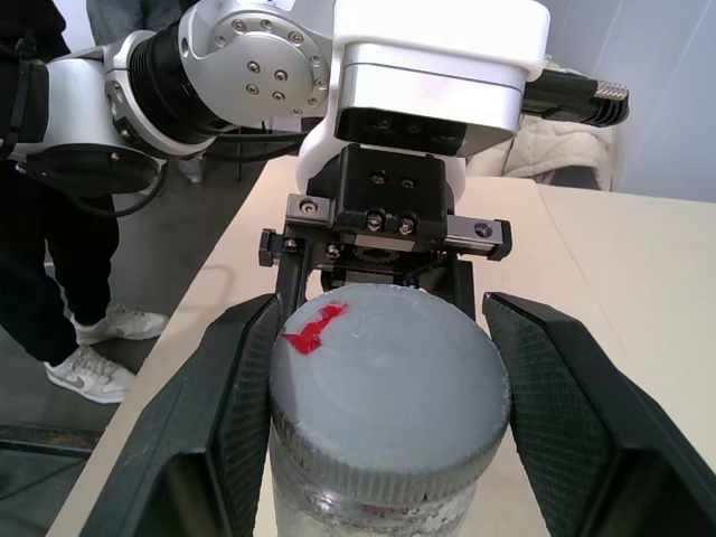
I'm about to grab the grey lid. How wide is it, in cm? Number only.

4.4

